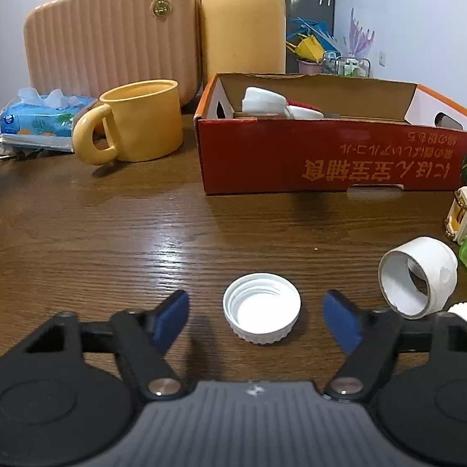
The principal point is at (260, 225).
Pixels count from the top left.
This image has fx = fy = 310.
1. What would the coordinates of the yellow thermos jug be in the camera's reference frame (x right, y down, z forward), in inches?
-0.8, -12.0, 15.2
